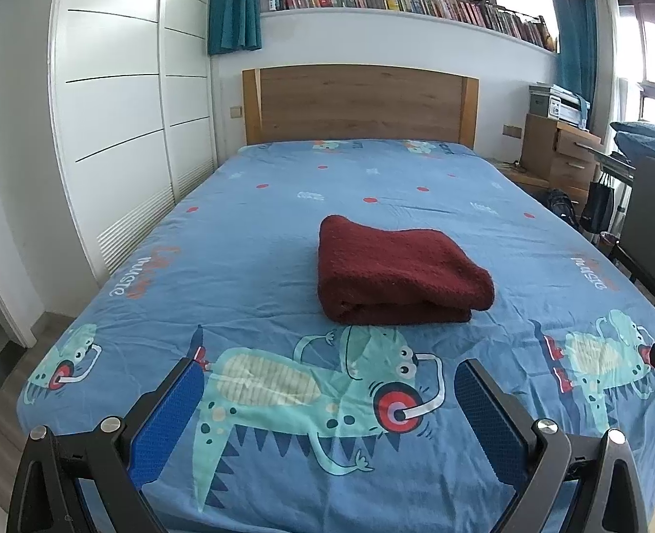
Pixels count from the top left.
How much further from the lens than the spot at pixel column 202, row 411 is the spot at pixel column 268, row 238? Answer in cm.
Just about 36.6cm.
For this image, determine the depth of the spot at pixel column 194, row 34. Answer in cm.
Estimated at 131.7cm.
Can you tell how far the spot at pixel column 144, row 249 is from the camera? Answer in cm.
Estimated at 66.7cm.
What distance is the spot at pixel column 556, row 241 from the camera at? Answer in cm.
About 68.3cm.
In this photo, does the spot at pixel column 487, row 355 lie less than 60cm from the point the shot was taken from?
yes
What is the depth value of the spot at pixel column 498, row 338? Answer in cm.
The camera is 39.6cm from the spot at pixel column 498, row 338.
I'd like to know the distance between the spot at pixel column 487, row 355 and the spot at pixel column 556, row 241. Answer in cm.
It's about 57.1cm.
Length of the straight line joining the spot at pixel column 268, row 238 and the spot at pixel column 498, row 338? Answer in cm.
That's roughly 51.8cm.
